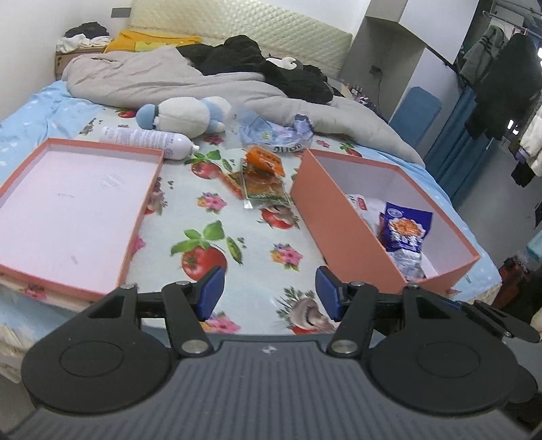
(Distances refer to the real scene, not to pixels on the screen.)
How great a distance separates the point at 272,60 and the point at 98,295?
66.09 inches

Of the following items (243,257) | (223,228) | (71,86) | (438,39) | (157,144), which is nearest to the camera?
(243,257)

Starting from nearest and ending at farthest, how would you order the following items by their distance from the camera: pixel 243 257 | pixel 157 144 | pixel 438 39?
pixel 243 257 < pixel 157 144 < pixel 438 39

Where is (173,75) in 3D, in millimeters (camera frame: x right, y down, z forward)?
(-363, -510, 796)

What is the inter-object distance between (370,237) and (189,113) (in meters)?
0.457

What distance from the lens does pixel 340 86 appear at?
5.607 feet

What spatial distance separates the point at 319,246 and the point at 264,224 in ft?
0.364

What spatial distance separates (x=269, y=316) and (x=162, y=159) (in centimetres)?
37.2

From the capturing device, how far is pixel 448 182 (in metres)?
2.061

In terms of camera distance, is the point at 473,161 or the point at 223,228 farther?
the point at 473,161

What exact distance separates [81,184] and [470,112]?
283.7 centimetres

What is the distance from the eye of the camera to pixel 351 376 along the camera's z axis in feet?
0.154

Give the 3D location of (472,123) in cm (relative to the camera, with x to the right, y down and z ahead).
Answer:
(129.5, -57.6, 116.1)

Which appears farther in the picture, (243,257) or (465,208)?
(465,208)

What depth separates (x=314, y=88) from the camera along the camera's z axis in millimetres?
965

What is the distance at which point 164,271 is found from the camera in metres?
0.328

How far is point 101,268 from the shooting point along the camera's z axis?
0.955ft

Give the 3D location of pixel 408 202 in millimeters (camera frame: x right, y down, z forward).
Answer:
(363, -28, 598)

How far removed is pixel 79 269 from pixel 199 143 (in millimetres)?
439

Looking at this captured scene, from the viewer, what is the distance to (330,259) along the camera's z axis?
429mm

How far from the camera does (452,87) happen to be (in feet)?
5.632

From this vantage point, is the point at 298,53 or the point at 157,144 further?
the point at 298,53

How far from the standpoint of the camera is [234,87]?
755mm
